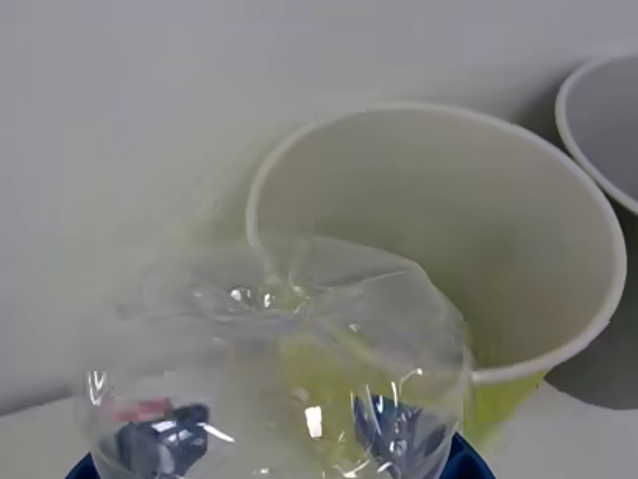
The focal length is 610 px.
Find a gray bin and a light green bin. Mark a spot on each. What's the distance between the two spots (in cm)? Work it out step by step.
Gray bin: pixel (618, 192), depth ≈ 35.9 cm
Light green bin: pixel (437, 237), depth ≈ 45.9 cm
Offset in the image plane ≈ 8.7 cm
Depth offset = 45.9 - 35.9 = 10.0 cm
Distance = √(offset in the image plane² + depth offset²) = √(8.7² + 10.0²) = 13.3 cm
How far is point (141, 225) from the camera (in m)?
0.42
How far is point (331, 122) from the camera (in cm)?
40.0
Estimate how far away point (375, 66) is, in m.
0.39
